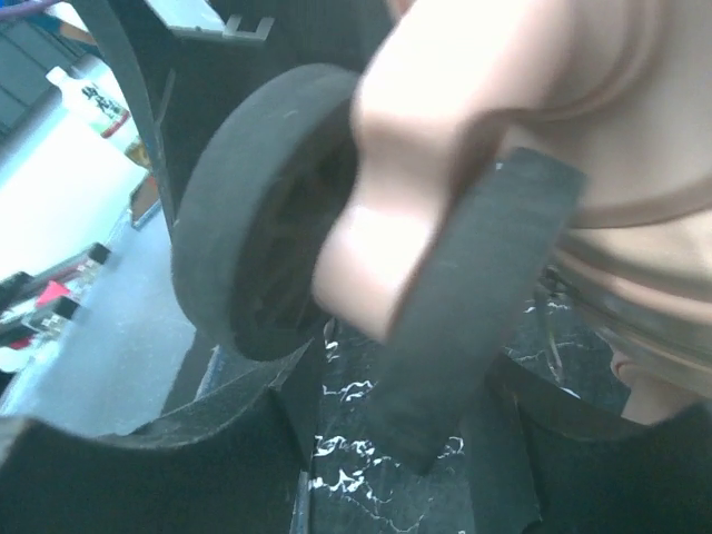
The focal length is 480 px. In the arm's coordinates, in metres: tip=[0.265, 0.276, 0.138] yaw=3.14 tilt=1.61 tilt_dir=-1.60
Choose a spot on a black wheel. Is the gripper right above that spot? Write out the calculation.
Black wheel: pixel (267, 175)
Where the gripper would land: (529, 463)
Gap right in the image ≈ 0.027 m (as if seen from straight overhead; perspective puts the point's pixel left of the landing spot)
Gap up in the image ≈ -0.028 m (as if seen from straight overhead; perspective puts the point's pixel above the landing spot)
Image right, in the arm's axes = (cos(yaw), sin(yaw)) = (cos(3.14), sin(3.14)) = (-1.000, 0.002)
Image up, in the arm's axes = (-sin(yaw), cos(yaw)) = (-0.002, -1.000)
Move = gap right · image right + gap up · image up = 0.027 · (-1.000, 0.002) + (-0.028) · (-0.002, -1.000) = (-0.027, 0.028) m
Goal = tip + move = (0.265, 0.276) + (-0.027, 0.028) = (0.238, 0.304) m
Distance to move = √((-0.027)² + 0.028²) = 0.039 m
Lined up (within 0.02 m)? 0.039 ≥ 0.02, so no
